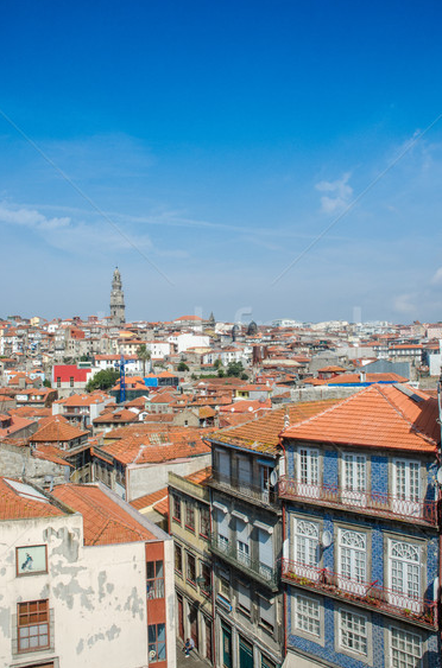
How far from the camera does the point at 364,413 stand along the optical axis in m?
14.7

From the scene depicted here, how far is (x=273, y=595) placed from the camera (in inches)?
624

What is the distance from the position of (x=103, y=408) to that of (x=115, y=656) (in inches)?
2224

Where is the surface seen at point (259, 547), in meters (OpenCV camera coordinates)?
(1.16, 6.42, 16.67)

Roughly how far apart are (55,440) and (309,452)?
25150 mm

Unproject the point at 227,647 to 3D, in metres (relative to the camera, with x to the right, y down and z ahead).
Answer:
(0.22, 10.67, 18.92)

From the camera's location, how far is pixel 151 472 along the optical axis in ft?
88.1

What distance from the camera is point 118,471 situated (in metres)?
28.5

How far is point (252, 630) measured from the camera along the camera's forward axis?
56.6 feet

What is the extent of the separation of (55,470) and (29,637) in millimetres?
14957

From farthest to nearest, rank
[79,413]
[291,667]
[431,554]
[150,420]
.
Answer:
[79,413]
[150,420]
[291,667]
[431,554]

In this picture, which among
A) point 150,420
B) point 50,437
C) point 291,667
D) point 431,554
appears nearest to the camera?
point 431,554

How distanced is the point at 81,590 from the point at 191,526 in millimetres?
8565

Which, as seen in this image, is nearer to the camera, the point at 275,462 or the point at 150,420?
the point at 275,462

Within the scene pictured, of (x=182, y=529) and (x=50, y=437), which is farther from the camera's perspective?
(x=50, y=437)

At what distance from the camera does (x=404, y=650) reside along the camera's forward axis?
12817 millimetres

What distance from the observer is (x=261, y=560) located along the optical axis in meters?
16.5

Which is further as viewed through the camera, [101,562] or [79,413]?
[79,413]

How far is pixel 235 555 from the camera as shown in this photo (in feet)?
58.7

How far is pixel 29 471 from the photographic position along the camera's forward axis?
26.1 meters

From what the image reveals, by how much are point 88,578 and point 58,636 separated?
1404 millimetres

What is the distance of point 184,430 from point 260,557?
19.4m

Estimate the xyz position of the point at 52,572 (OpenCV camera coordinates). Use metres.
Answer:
(-3.97, 5.65, 13.17)
